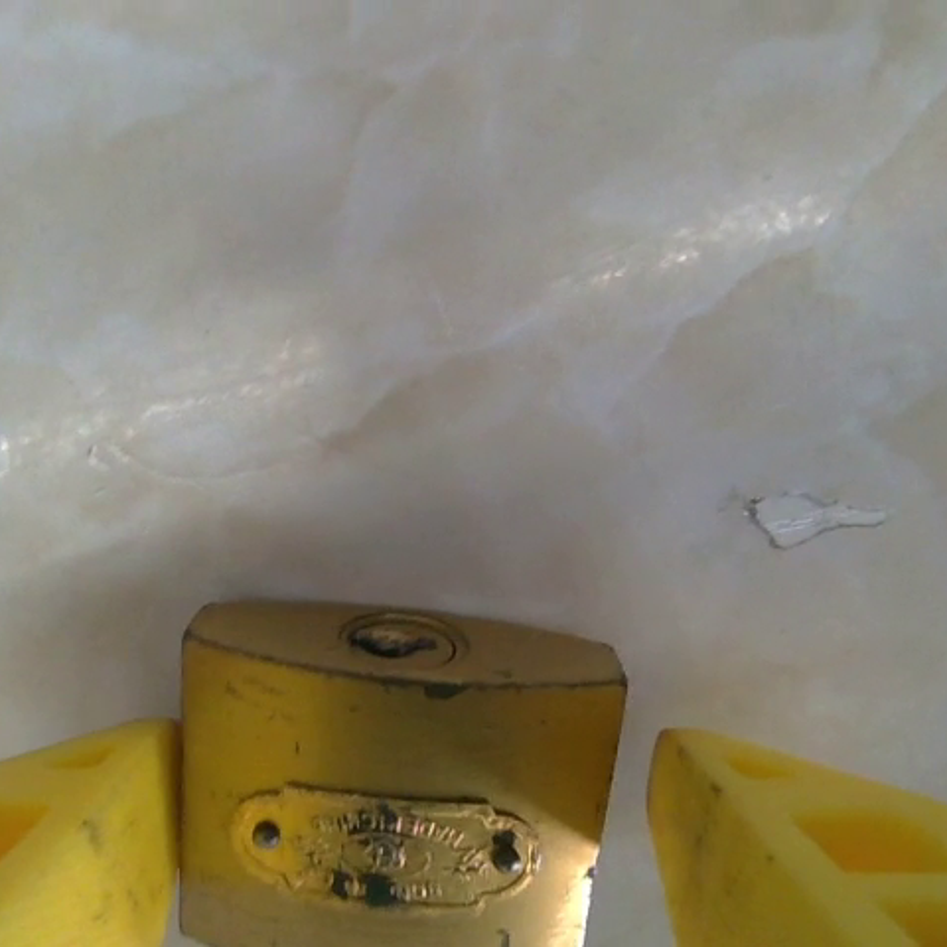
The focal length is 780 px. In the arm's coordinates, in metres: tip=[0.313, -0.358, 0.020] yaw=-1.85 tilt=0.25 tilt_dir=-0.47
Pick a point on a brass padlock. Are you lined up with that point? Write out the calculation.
Brass padlock: at (399, 792)
Where the gripper would land: (421, 763)
Offset right in the image: about -0.003 m
Offset up in the image: about 0.006 m (measured parallel to the ground, though from here the point appears below the landing spot)
Image right, in the arm's axes = (cos(yaw), sin(yaw)) = (cos(-1.85), sin(-1.85)) = (-0.276, -0.961)
Image up, in the arm's axes = (-sin(yaw), cos(yaw)) = (0.961, -0.276)
Move = offset right * image right + offset up * image up = -0.003 * (-0.276, -0.961) + 0.006 * (0.961, -0.276) = (0.007, 0.001) m
New position = tip + move = (0.313, -0.358) + (0.007, 0.001) = (0.320, -0.357) m
Length of the move = sqrt(0.007^2 + 0.001^2) = 0.007 m
Lined up (within 0.02 m)? 0.007 < 0.02, so yes
